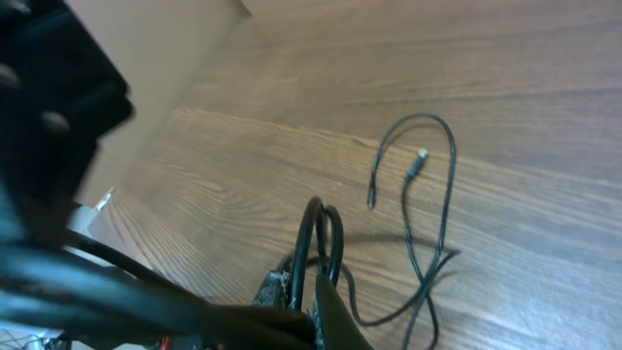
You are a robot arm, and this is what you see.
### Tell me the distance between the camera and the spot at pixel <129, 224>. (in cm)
approximately 74.8 cm

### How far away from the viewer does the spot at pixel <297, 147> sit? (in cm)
approximately 56.6 cm

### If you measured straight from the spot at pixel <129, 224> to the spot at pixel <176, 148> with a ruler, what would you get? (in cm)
approximately 21.7 cm

